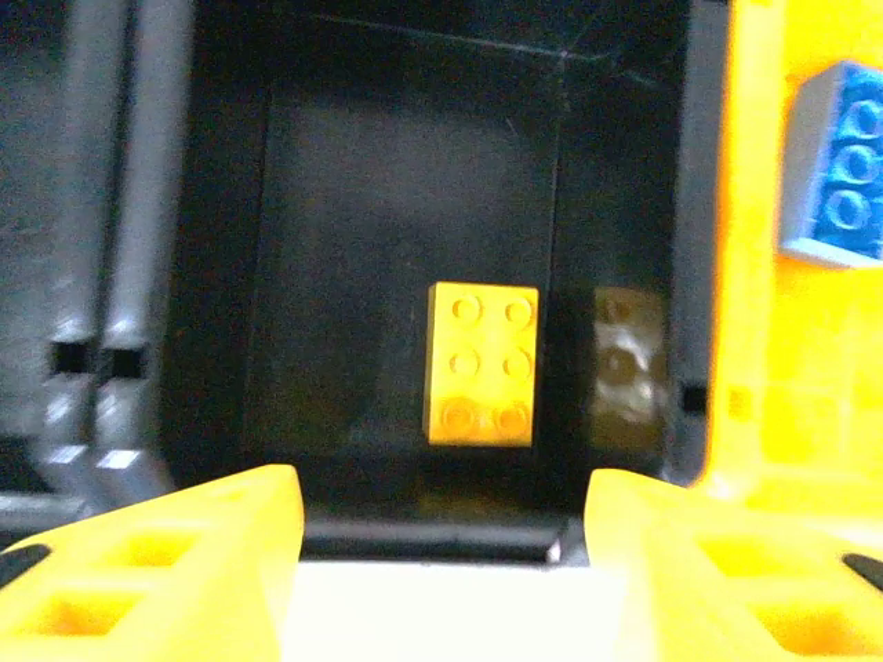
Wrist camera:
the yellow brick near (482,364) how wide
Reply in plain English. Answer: Something like 0.033 m.
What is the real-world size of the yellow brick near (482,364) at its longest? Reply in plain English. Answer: Best guess, 0.048 m.
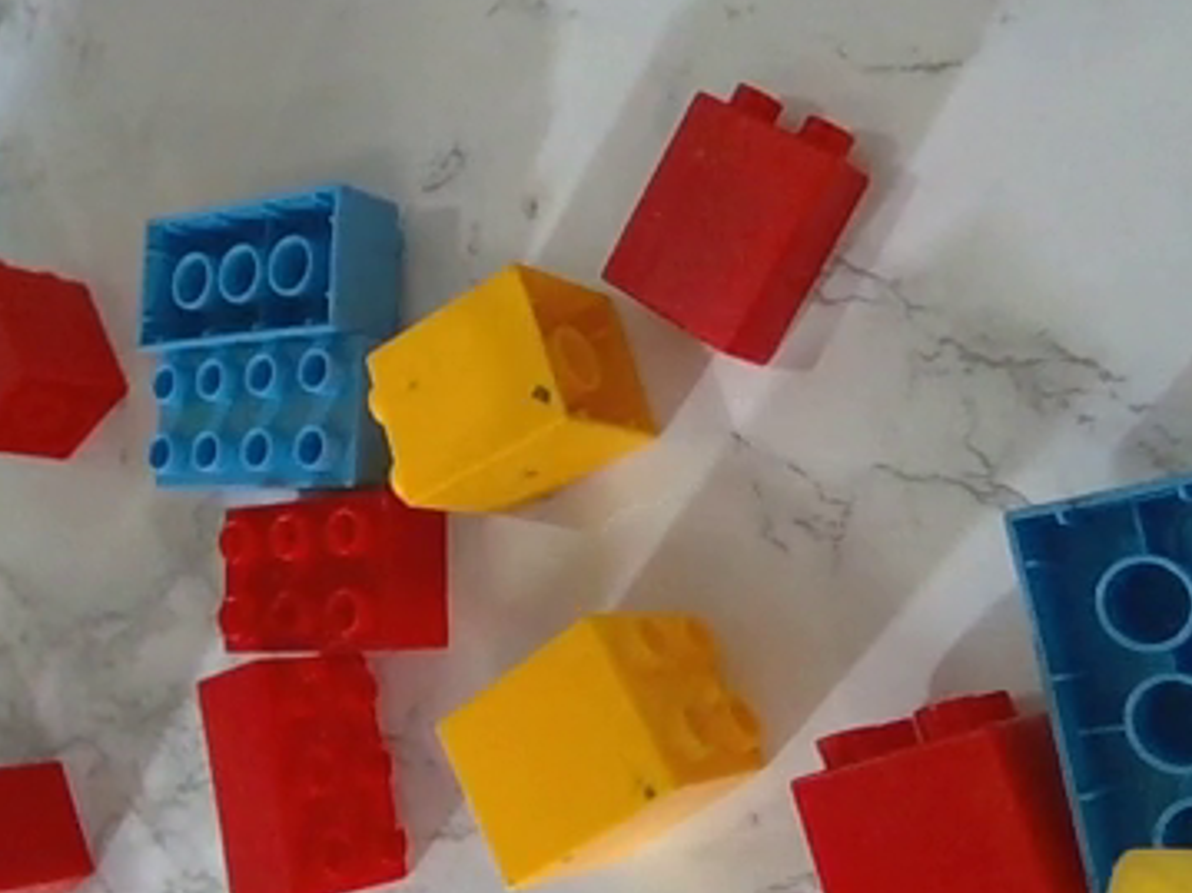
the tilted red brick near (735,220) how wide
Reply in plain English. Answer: Something like 0.035 m.
